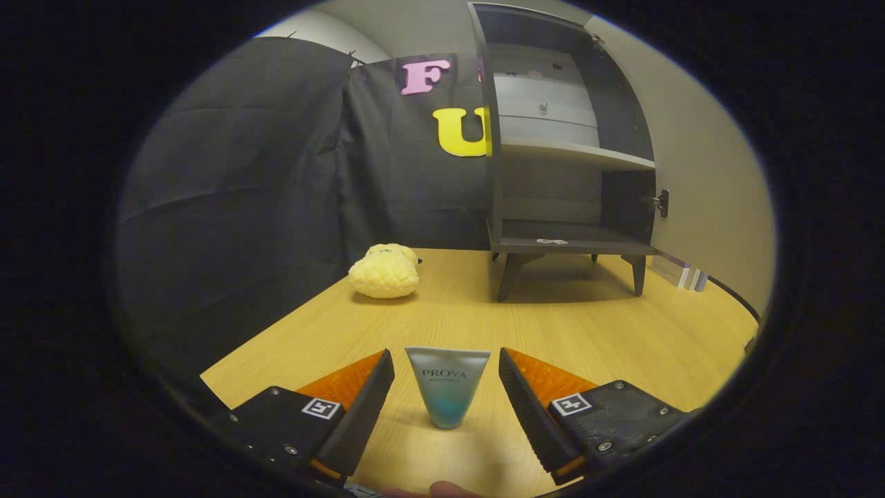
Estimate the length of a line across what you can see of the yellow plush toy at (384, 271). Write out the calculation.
Actual size ≈ 13.2 cm
Opposite edges: (347, 273), (417, 270)
Size in the image = sqrt((417 - 347)^2 + (273 - 270)^2) = 70 px
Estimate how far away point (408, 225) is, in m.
0.880
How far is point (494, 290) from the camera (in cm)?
47.1
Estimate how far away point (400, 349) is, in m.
0.284
